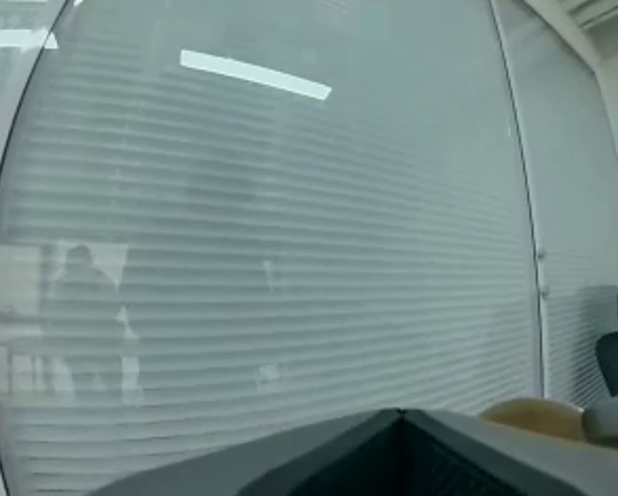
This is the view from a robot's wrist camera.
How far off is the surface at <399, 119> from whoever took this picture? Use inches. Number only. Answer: 23
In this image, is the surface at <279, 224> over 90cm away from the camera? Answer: no
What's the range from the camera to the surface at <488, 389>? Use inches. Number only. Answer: 22
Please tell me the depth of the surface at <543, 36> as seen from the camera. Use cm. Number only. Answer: 96
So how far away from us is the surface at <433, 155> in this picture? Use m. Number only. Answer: 0.60
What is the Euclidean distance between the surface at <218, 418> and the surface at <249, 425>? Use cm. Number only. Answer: 4
